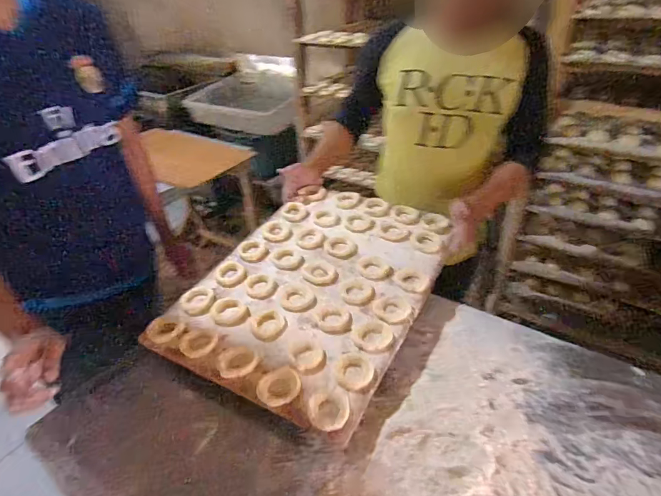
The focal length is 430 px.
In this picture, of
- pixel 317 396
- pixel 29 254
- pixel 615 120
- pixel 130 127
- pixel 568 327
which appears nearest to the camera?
pixel 317 396

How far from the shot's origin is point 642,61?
1261 millimetres

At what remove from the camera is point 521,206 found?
1.64m

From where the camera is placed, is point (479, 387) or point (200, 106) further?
point (200, 106)

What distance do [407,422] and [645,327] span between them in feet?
4.45

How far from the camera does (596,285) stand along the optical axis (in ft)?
5.30

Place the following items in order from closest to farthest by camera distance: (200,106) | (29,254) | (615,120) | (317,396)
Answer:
(317,396), (29,254), (615,120), (200,106)

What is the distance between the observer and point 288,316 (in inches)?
30.83

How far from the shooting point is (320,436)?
2.077ft

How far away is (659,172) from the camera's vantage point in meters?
1.37

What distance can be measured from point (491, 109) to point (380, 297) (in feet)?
1.76

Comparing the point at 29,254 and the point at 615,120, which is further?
the point at 615,120

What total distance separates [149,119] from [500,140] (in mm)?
1950

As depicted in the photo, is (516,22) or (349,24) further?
(349,24)

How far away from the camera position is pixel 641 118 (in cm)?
135.9

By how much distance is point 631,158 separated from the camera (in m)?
1.42

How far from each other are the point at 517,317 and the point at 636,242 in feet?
1.71

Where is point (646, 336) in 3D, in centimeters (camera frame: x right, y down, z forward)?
(113.2, 31.7, 155.9)

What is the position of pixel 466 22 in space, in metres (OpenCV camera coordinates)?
(0.286, -0.474, 0.914)

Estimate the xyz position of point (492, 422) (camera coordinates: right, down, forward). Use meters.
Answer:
(0.238, 0.257, 0.640)

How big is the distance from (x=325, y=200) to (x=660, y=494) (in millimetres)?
825

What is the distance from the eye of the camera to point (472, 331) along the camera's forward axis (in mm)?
773

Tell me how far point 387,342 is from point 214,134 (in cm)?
183.9
